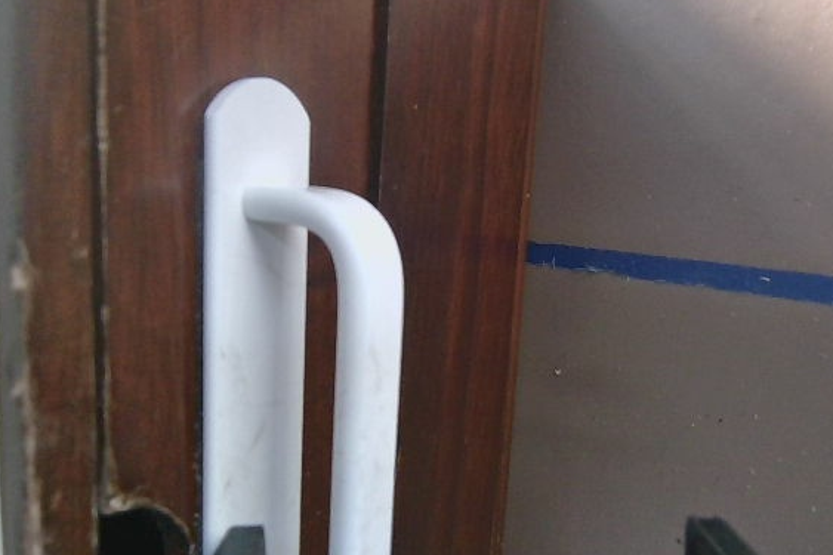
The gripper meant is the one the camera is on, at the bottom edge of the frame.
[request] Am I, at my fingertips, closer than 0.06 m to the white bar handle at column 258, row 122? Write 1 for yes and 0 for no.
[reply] 0
